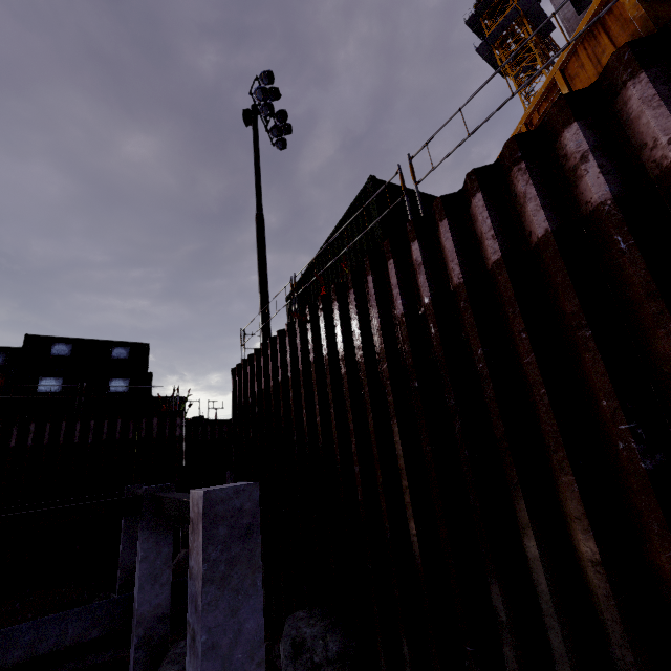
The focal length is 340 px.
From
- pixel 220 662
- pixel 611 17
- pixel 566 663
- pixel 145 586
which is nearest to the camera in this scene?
pixel 566 663

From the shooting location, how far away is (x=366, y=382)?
17.2ft

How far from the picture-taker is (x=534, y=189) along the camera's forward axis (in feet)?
11.1

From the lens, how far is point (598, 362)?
2.81 metres

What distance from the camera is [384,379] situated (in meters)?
5.08

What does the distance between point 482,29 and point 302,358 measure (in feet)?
161

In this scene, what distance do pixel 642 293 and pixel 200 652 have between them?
4.87m

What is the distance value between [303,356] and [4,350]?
22648 mm

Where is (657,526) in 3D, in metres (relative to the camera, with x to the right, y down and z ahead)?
(2.33, 1.38, 2.42)

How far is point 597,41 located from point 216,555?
727 cm

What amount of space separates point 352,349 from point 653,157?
4196 millimetres

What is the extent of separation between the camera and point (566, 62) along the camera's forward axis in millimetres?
4523

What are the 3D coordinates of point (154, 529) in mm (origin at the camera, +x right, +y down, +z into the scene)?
(-3851, 4142, 7145)

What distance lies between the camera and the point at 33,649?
6961mm

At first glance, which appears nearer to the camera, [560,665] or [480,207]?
[560,665]

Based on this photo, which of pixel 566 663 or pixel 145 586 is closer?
pixel 566 663

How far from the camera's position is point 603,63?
4016 millimetres

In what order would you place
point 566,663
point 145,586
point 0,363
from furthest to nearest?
point 0,363 → point 145,586 → point 566,663

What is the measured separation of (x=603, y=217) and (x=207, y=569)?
488cm

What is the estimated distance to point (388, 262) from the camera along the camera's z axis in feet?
16.7

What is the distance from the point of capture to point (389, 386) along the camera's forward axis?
4.82 meters

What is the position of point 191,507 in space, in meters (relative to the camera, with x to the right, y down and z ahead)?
(-1.64, 1.97, 3.83)

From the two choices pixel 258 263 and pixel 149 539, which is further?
pixel 258 263
